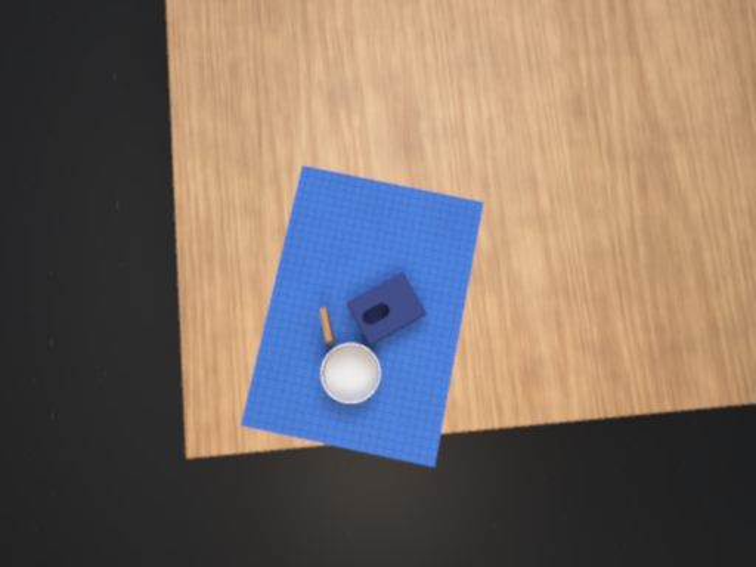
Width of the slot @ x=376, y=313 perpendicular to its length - 0.02 m
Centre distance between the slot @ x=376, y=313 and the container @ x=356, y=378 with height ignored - 0.08 m
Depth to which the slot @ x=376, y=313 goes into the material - 0.03 m
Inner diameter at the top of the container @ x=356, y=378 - 0.07 m
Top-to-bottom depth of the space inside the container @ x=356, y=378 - 0.03 m
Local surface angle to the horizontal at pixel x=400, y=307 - 0°
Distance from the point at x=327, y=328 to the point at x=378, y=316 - 0.09 m
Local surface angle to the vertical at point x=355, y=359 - 90°
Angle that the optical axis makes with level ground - 81°
